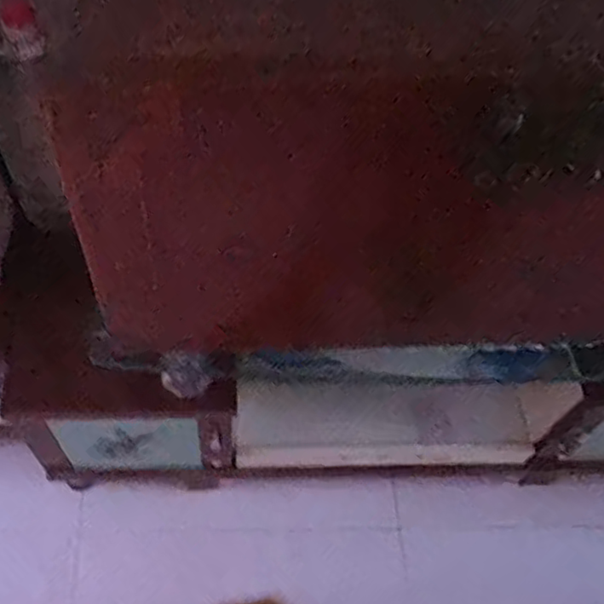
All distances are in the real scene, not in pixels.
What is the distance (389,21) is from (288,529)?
0.909 m

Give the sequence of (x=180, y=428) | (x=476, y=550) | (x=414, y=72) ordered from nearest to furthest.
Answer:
1. (x=414, y=72)
2. (x=180, y=428)
3. (x=476, y=550)

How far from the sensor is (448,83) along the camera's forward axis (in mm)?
678

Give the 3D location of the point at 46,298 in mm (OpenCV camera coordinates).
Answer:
(-454, -4, 1073)

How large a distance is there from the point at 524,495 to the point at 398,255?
54.5 centimetres

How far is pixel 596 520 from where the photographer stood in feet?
3.873

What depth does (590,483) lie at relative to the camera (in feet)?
3.894

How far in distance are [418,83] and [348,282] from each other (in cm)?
36.7

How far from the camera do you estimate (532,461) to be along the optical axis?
1.159 m

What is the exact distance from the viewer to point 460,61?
652 mm

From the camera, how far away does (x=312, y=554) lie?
120.6 centimetres

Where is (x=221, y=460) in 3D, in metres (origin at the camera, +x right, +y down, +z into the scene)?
(-0.136, 0.269, 1.024)

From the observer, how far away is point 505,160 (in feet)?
2.516

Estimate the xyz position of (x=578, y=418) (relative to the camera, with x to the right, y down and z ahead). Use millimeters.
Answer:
(441, 196, 1069)

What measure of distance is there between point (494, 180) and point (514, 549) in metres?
0.740

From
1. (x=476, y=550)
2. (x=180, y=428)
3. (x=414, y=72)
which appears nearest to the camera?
(x=414, y=72)

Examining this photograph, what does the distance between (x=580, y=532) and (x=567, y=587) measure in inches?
4.25

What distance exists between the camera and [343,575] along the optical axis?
120.6 centimetres

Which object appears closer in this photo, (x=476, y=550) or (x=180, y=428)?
(x=180, y=428)

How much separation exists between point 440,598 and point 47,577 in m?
0.747

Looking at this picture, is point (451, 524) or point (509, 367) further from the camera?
point (451, 524)

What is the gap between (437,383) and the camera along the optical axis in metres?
1.030

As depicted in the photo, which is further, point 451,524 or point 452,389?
point 451,524
